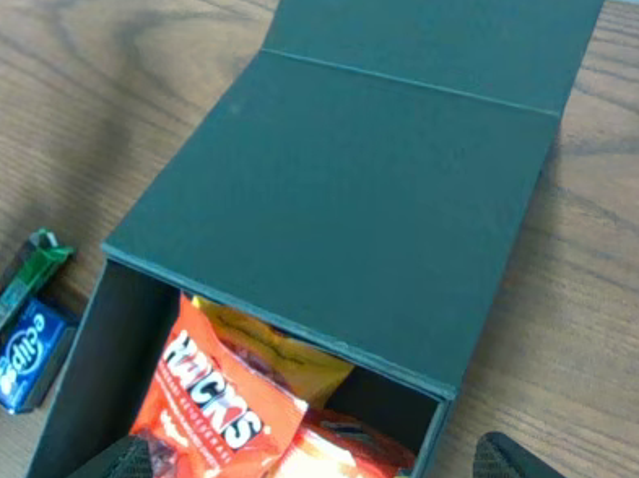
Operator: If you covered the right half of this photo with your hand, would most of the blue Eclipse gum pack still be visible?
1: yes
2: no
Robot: 1
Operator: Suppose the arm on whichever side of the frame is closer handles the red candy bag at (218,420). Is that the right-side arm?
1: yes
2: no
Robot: 2
